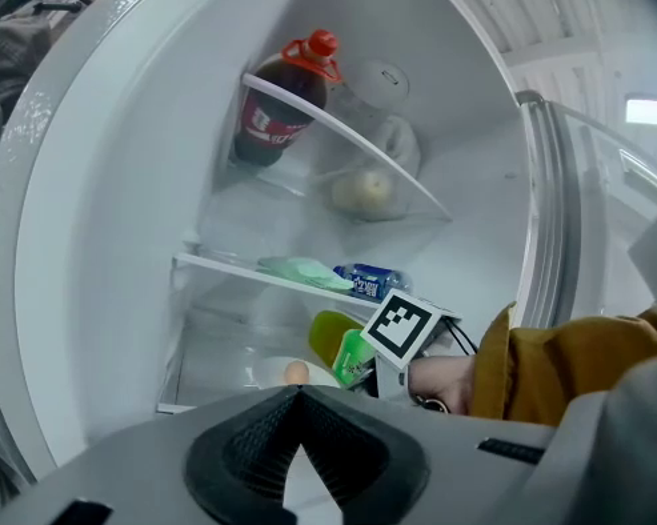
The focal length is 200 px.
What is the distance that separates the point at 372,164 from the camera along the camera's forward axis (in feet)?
1.360

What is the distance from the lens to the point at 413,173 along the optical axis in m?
0.434

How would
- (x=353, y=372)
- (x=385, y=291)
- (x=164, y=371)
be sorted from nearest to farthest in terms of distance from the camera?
(x=164, y=371), (x=353, y=372), (x=385, y=291)

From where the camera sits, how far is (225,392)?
0.817 feet

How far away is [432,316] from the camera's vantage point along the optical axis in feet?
0.573

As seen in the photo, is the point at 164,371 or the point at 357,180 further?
the point at 357,180

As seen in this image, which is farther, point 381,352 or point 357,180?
point 357,180

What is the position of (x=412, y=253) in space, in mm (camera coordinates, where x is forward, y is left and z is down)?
(428, -181, -21)

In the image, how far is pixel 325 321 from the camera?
0.457 m

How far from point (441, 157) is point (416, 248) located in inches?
8.62

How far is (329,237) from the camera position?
0.557m

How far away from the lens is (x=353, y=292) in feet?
1.481

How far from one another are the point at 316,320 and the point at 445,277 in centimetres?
30.0

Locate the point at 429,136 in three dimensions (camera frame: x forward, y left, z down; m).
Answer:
(0.422, -0.238, -0.294)

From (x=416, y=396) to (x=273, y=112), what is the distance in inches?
13.90

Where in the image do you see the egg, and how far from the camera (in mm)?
(296,371), 290 mm

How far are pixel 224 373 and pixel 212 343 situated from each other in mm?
90

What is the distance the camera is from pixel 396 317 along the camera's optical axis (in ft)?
0.651
